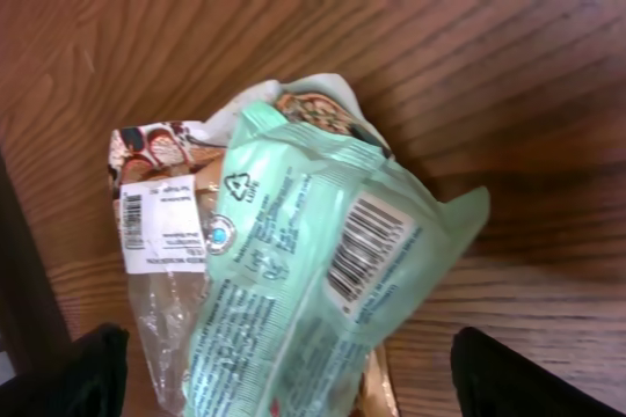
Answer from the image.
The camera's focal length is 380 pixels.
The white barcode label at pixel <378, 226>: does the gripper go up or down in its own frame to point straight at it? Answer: Up
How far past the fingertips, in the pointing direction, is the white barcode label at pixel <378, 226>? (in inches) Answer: Roughly 0.5 in
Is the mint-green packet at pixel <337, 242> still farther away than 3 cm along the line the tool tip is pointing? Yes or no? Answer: No
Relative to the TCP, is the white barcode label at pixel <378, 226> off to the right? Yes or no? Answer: Yes
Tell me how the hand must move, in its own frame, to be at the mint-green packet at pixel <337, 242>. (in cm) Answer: Right by 1.0 cm, up by 2.1 cm, forward by 1.6 cm
